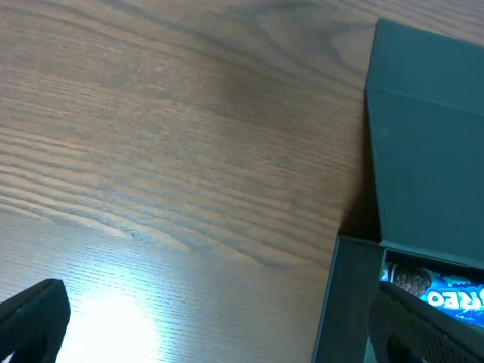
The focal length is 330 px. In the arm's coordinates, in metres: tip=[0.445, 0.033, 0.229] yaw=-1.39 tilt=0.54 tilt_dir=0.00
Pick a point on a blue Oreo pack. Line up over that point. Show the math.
Blue Oreo pack: pixel (482, 304)
Spot straight below the gripper: (189, 232)
Gap right in the image ≈ 0.280 m
Gap up in the image ≈ -0.065 m
Image right, in the arm's axes = (cos(yaw), sin(yaw)) = (cos(-1.39), sin(-1.39)) = (0.180, -0.984)
Image up, in the arm's axes = (-sin(yaw), cos(yaw)) = (0.984, 0.180)
Move = gap right * image right + gap up * image up = 0.280 * (0.180, -0.984) + (-0.065) * (0.984, 0.180) = (-0.014, -0.287) m
New position = tip + move = (0.445, 0.033) + (-0.014, -0.287) = (0.431, -0.254) m
Length of the move = sqrt((-0.014)^2 + (-0.287)^2) = 0.287 m
Lined up before moving (within 0.02 m)? 0.287 >= 0.02, so no
